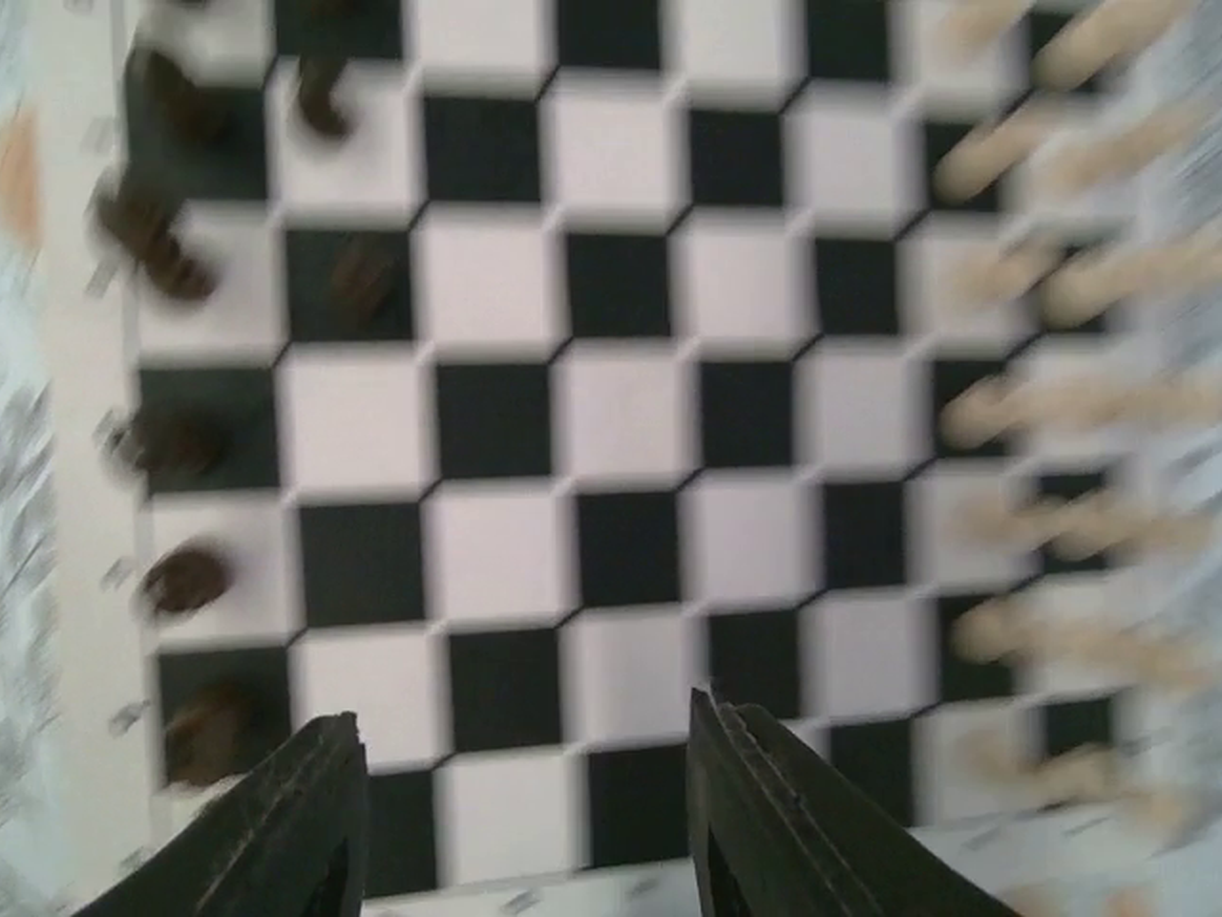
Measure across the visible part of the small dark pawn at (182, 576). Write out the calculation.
Actual size ≈ 1.4 cm
Endpoints: (170, 555), (202, 607)
Apparent size = √((202 − 170)² + (607 − 555)²) = 61 px
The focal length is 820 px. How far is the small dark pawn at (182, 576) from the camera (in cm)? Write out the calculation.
Distance from the camera = focal length × actual size / apparent size = 820 × 1.4 / 61 = 18.8 cm
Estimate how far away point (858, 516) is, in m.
0.245
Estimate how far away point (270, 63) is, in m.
0.213
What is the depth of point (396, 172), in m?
0.219
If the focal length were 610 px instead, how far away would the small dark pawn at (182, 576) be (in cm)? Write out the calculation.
Distance from the camera = focal length × actual size / apparent size = 610 × 1.4 / 61 = 14.0 cm
